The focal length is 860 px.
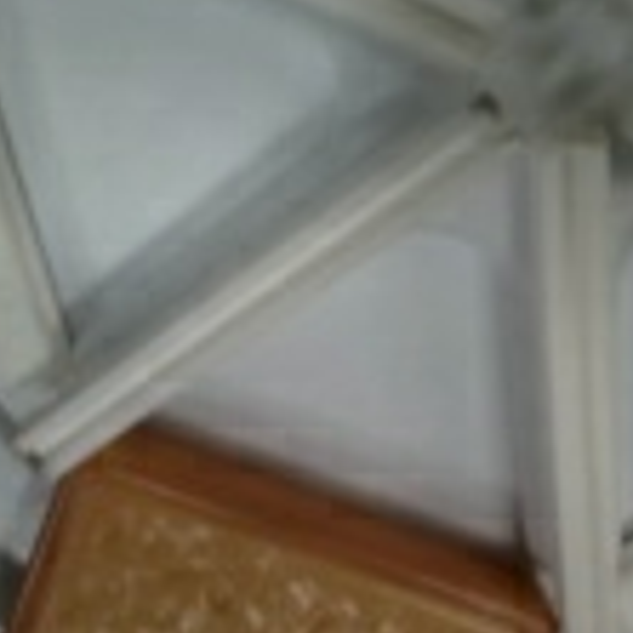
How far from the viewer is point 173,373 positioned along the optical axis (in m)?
0.12

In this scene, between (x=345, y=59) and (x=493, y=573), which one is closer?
(x=345, y=59)

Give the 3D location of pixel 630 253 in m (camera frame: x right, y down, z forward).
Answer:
(0.044, -0.009, 0.122)

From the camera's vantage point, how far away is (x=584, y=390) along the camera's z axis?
0.11 m

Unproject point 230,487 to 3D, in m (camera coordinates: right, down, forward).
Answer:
(-0.014, 0.027, 0.138)

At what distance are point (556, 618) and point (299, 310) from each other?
0.06 m

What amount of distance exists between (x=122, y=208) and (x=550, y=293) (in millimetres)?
62

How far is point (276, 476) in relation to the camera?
0.471 ft

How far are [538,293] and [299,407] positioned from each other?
4.8 cm

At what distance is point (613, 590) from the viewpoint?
12.6cm

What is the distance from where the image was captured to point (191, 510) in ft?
0.44

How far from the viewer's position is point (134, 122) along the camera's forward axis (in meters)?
0.12

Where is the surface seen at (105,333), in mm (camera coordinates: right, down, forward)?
(-31, 3, 127)

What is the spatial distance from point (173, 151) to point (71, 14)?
21 millimetres

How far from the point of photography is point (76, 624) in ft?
0.46

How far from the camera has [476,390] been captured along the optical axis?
13.4 centimetres

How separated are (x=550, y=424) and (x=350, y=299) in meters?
0.04

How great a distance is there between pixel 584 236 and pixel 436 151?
0.068 feet

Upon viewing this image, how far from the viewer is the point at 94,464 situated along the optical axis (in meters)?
0.13

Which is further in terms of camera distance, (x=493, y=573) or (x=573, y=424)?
(x=493, y=573)

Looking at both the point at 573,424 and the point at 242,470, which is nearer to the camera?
the point at 573,424
